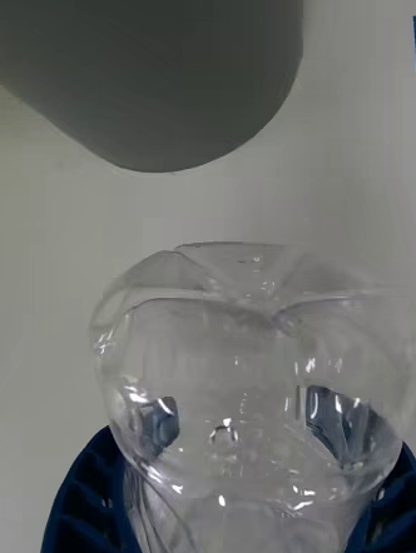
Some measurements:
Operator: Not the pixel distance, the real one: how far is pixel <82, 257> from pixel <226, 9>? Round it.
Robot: 16 cm
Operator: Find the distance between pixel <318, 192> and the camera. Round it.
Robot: 26 cm
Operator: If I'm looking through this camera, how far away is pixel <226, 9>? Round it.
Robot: 18 cm
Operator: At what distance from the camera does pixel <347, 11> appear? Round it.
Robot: 28 cm
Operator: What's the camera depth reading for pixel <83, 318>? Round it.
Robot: 27 cm
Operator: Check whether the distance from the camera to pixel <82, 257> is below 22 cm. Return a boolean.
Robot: false
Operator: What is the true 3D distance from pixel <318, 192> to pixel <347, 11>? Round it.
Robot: 12 cm
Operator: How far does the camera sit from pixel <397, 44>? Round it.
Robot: 27 cm
